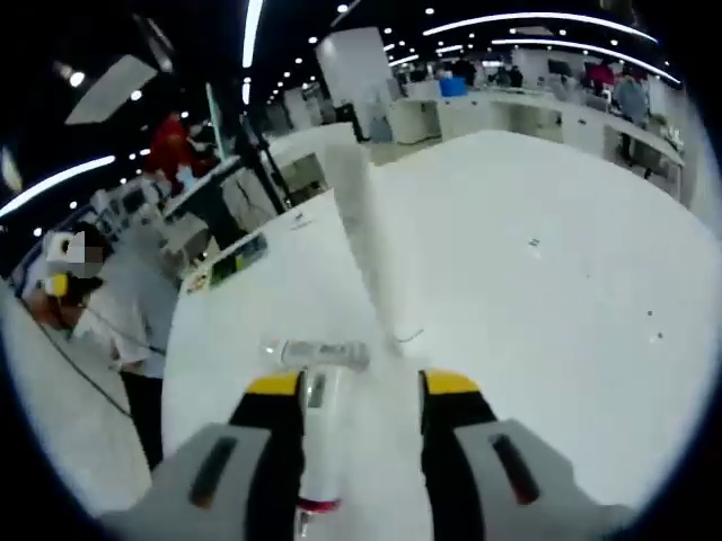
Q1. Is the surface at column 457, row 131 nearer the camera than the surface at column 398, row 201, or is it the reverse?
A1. The surface at column 398, row 201

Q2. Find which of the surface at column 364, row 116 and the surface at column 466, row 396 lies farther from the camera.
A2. The surface at column 364, row 116

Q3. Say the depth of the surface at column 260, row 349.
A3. 10.4 in

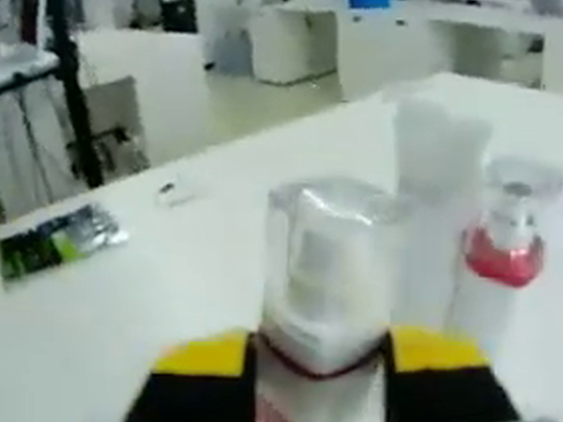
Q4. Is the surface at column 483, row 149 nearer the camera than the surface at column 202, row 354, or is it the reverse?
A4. The surface at column 202, row 354

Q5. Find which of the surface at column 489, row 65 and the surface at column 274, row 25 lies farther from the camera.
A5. The surface at column 274, row 25

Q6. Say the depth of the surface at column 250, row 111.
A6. 122.6 in

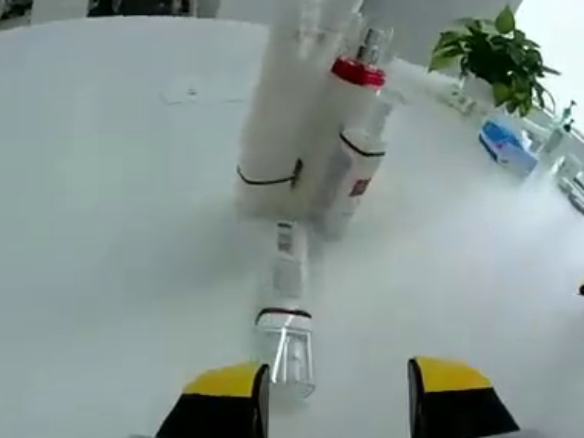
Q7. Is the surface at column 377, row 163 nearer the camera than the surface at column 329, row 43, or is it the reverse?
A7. The surface at column 329, row 43

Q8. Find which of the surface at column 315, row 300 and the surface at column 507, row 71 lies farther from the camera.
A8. The surface at column 507, row 71

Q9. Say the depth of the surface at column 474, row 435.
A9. 2.3 in

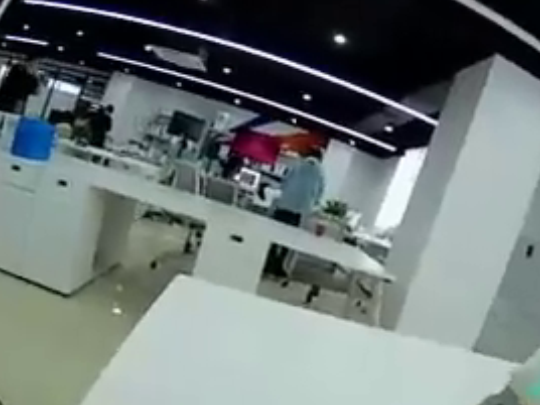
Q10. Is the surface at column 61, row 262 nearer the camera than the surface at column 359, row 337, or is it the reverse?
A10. The surface at column 359, row 337

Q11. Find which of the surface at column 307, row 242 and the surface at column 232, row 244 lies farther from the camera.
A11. The surface at column 307, row 242

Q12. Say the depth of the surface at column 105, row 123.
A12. 227.7 in

